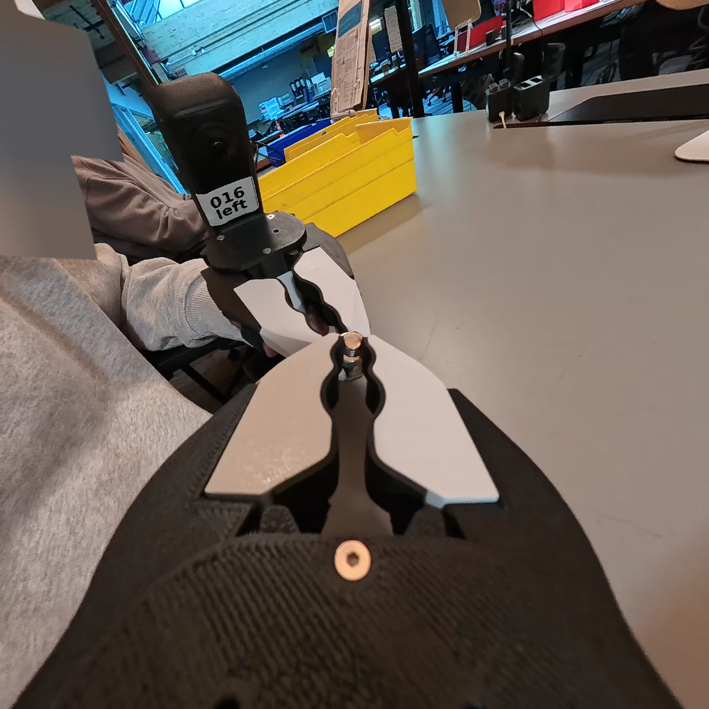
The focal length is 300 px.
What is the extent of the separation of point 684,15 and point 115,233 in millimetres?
2244

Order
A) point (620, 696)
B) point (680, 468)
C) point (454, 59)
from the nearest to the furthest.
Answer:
point (620, 696) < point (680, 468) < point (454, 59)

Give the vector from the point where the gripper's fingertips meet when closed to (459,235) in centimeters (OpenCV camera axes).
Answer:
(12.8, -13.8, 21.8)

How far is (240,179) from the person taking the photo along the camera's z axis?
195 mm

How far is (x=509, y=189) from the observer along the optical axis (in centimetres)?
39.9

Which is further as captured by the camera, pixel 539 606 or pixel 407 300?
pixel 407 300

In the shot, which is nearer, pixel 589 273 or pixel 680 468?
pixel 680 468

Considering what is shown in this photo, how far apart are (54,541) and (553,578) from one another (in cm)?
23.7

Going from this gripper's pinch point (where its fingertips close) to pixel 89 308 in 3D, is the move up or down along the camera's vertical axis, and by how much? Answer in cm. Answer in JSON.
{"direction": "up", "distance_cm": 3.7}

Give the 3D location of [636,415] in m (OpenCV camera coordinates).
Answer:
(0.153, 0.033, 0.161)

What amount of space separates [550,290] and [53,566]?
14.45 inches

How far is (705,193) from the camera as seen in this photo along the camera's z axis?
261 millimetres

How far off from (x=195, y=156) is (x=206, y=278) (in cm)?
6.8

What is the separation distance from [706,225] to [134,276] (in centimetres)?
56.0

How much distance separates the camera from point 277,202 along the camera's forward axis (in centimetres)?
43.0

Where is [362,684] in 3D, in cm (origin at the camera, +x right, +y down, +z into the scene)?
(0.1, 4.3, 3.8)

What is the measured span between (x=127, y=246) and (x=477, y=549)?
1188 millimetres

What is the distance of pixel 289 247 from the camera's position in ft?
0.670

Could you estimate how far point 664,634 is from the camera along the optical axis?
109 millimetres

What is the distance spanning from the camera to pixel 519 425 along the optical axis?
18.1 cm

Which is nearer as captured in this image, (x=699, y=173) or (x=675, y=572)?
(x=675, y=572)

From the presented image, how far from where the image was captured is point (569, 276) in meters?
0.250

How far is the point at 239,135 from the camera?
171mm

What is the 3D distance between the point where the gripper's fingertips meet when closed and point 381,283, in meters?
0.223

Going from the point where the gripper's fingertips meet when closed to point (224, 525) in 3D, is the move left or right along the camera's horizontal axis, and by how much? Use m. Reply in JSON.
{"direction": "left", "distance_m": 0.025}

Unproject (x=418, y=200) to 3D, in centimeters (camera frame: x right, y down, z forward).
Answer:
(10.6, -25.4, 49.0)

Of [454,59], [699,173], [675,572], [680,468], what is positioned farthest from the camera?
[454,59]
